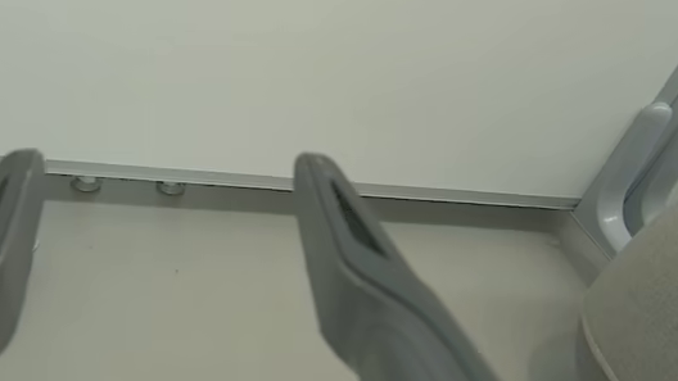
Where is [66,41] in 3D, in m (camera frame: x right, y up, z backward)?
(-0.268, 0.151, -0.580)

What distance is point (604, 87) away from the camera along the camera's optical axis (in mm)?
838

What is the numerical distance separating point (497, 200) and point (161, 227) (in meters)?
0.449

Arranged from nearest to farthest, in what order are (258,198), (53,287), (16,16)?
(16,16)
(53,287)
(258,198)

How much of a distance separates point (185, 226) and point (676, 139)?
62.2 centimetres

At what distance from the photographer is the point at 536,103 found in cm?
82.1

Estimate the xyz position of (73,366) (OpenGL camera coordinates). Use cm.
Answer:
(-25.4, -17.7, -58.3)

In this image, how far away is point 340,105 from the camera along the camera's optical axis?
2.432 ft

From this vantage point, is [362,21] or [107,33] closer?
[107,33]

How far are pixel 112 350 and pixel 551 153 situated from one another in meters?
0.596

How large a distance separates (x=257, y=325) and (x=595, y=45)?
0.489 metres

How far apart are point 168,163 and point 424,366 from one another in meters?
0.678

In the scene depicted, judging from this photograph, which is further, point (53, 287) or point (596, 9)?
point (596, 9)

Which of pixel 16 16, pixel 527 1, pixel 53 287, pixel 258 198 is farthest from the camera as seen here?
pixel 258 198

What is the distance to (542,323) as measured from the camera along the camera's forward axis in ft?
2.805

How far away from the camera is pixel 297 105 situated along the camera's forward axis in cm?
72.3

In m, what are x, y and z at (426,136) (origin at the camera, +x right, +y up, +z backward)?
(0.102, 0.067, -0.808)

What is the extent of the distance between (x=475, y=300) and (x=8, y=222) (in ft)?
2.648

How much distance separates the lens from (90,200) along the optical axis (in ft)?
2.490

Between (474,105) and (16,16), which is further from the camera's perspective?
(474,105)

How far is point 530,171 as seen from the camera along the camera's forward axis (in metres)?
0.897

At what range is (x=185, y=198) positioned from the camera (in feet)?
2.700

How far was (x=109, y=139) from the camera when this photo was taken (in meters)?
0.673
